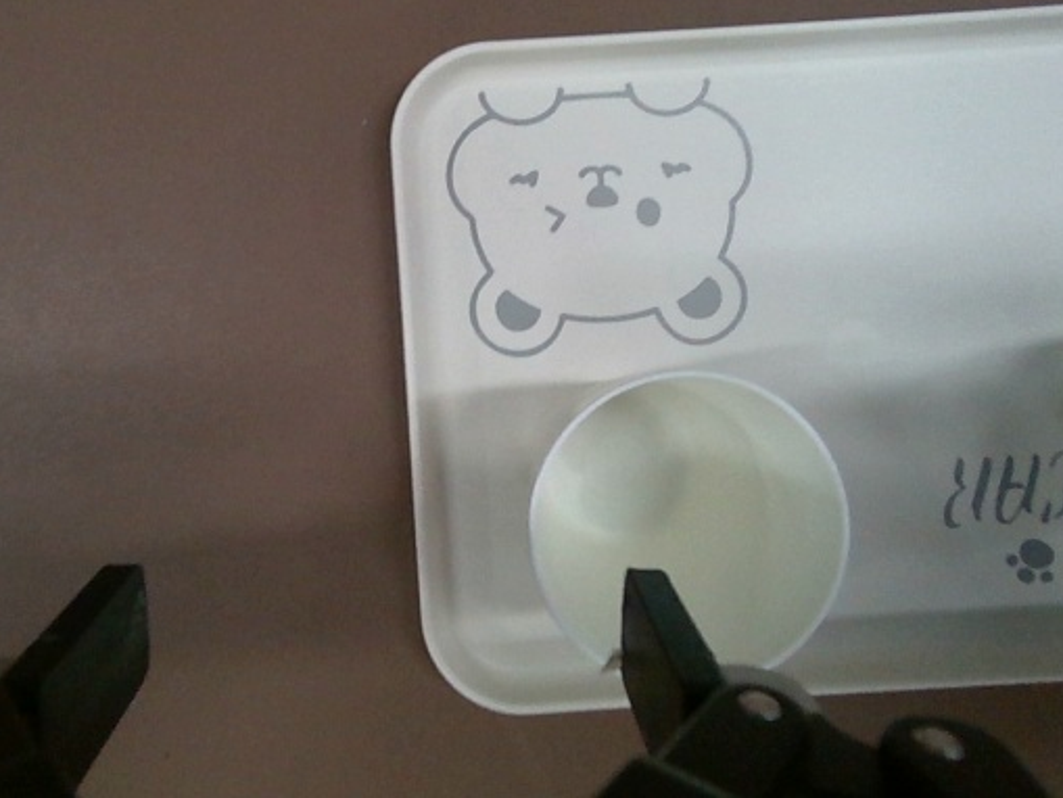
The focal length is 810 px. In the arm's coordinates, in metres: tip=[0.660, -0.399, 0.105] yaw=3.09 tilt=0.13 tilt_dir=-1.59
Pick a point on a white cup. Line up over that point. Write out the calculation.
White cup: at (694, 475)
Where the gripper would land: (407, 502)
Error right in the image ≈ 0.097 m
Error up in the image ≈ 0.008 m
Image right, in the arm's axes = (cos(yaw), sin(yaw)) = (cos(3.09), sin(3.09)) = (-0.999, 0.052)
Image up, in the arm's axes = (-sin(yaw), cos(yaw)) = (-0.052, -0.999)
Move = error right · image right + error up · image up = 0.097 · (-0.999, 0.052) + 0.008 · (-0.052, -0.999) = (-0.097, -0.003) m
Goal = tip + move = (0.660, -0.399) + (-0.097, -0.003) = (0.563, -0.402) m
Length of the move = √((-0.097)² + (-0.003)²) = 0.097 m
Lined up before the move (within 0.02 m)? 0.097 ≥ 0.02, so no
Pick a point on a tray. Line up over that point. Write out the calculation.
Tray: at (838, 214)
Where the gripper would land: (407, 502)
Error right in the image ≈ 0.147 m
Error up in the image ≈ 0.096 m
Image right, in the arm's axes = (cos(yaw), sin(yaw)) = (cos(3.09), sin(3.09)) = (-0.999, 0.052)
Image up, in the arm's axes = (-sin(yaw), cos(yaw)) = (-0.052, -0.999)
Move = error right · image right + error up · image up = 0.147 · (-0.999, 0.052) + 0.096 · (-0.052, -0.999) = (-0.152, -0.088) m
Goal = tip + move = (0.660, -0.399) + (-0.152, -0.088) = (0.508, -0.487) m
Length of the move = √((-0.152)² + (-0.088)²) = 0.176 m
Lined up before the move (within 0.02 m)? 0.176 ≥ 0.02, so no
